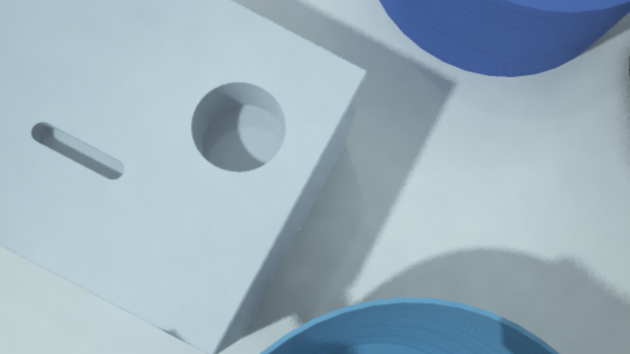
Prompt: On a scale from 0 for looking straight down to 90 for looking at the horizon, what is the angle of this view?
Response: 14°.

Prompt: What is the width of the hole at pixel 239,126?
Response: 2.4 centimetres.

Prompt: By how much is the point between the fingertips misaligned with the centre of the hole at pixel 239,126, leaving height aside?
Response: 6.5 centimetres.

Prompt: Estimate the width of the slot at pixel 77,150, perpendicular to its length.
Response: 0.5 centimetres.

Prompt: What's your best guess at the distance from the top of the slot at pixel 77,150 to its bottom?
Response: 0.5 centimetres.

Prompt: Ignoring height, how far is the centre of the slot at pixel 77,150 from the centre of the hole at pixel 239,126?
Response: 4.1 centimetres.

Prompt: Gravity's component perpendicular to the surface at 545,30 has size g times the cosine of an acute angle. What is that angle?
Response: 90°.

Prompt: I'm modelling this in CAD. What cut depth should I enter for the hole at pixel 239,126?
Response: 1.6 centimetres.

